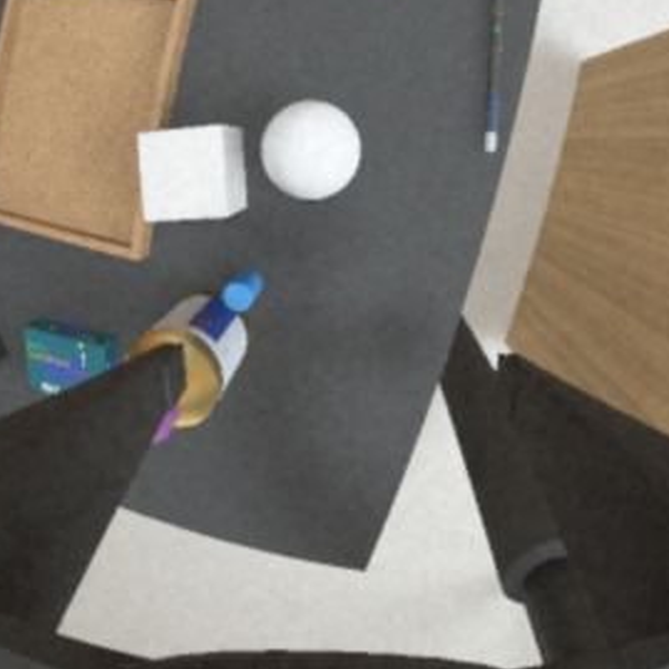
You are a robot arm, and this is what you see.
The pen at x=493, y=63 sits 262 mm from the camera.
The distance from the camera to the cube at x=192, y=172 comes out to 255 mm.
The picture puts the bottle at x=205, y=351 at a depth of 258 mm.
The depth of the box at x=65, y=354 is 330 mm.
